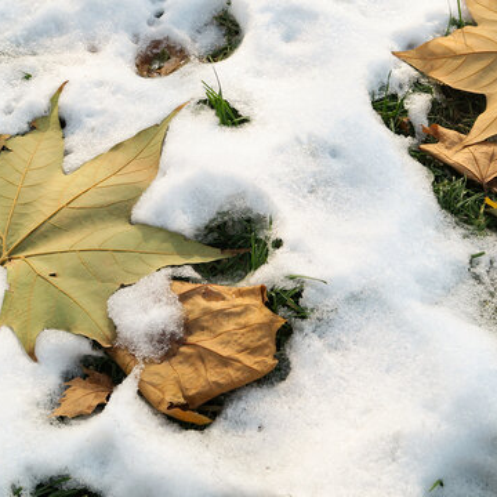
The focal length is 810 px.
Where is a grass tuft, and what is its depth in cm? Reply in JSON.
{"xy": [238, 242], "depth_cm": 50.6}
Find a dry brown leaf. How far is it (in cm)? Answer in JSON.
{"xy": [210, 349], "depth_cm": 45.2}
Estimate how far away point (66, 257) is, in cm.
47.2
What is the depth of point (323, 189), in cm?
51.6
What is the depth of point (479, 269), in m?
0.49
